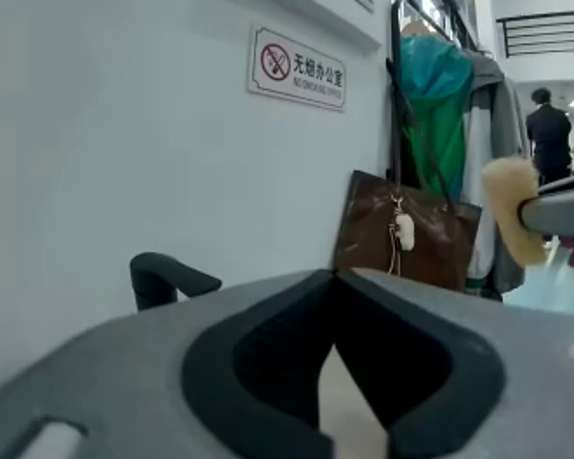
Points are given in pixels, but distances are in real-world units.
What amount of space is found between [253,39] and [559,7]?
19.984 feet

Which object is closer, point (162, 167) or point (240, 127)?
point (162, 167)

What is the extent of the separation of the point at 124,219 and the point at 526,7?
6.28 metres

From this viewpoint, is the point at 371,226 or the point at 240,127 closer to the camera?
the point at 240,127

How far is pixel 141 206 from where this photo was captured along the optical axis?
1.051 feet

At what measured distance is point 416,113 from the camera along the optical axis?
0.63 meters

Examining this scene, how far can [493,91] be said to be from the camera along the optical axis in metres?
0.54

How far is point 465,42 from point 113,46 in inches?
139.32

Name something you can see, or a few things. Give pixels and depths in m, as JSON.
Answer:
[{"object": "sponge", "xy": [508, 211], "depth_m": 0.160}]

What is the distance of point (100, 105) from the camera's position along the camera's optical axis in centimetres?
25.2

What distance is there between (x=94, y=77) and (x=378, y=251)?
0.56 metres

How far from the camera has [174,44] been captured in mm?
279

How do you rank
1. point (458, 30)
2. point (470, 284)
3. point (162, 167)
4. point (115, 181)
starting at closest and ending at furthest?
point (115, 181) → point (162, 167) → point (470, 284) → point (458, 30)

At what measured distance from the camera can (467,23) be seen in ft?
6.54

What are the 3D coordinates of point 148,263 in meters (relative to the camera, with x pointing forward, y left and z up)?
(0.248, 0.129, -0.036)

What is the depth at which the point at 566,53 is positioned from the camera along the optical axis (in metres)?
2.29

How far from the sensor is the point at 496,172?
0.16 m

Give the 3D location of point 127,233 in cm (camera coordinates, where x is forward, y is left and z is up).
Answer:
(31.8, 19.5, -1.4)
